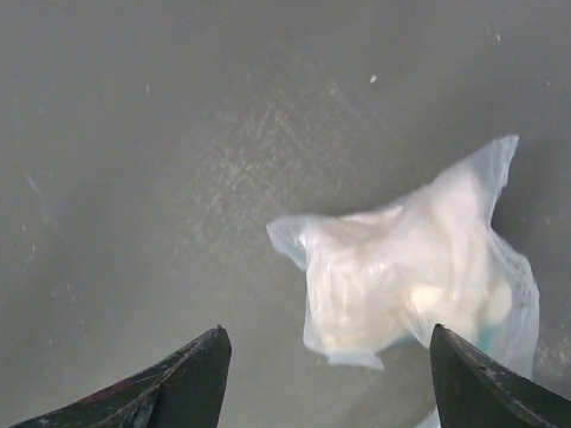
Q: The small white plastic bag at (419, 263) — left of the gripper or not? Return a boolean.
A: False
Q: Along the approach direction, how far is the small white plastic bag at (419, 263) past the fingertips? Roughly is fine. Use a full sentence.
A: The along-axis distance from the fingertips to the small white plastic bag at (419, 263) works out to 3 cm.
